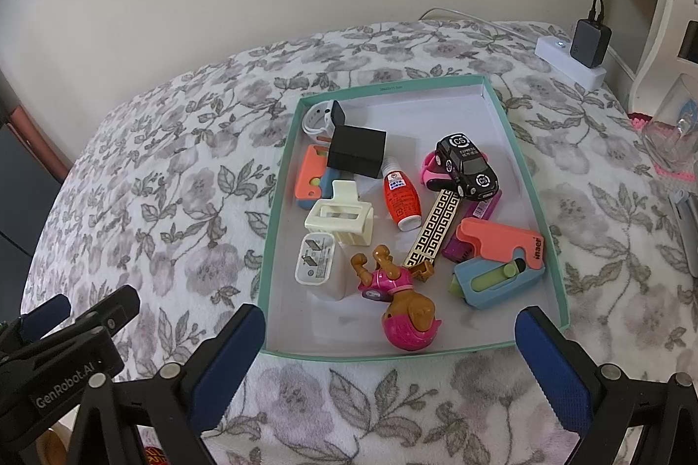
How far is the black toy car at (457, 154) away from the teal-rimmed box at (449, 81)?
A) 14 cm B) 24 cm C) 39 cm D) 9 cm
A) 14 cm
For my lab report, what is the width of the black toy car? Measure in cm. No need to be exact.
3 cm.
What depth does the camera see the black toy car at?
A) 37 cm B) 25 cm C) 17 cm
B) 25 cm
